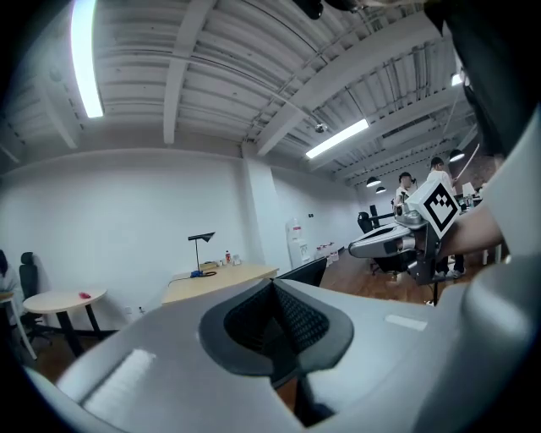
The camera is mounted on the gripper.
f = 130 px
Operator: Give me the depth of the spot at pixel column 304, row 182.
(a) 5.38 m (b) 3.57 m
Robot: b
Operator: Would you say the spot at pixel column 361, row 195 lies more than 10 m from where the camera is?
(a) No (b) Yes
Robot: a
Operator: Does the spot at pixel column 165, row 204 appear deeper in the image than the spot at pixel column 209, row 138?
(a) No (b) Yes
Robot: a
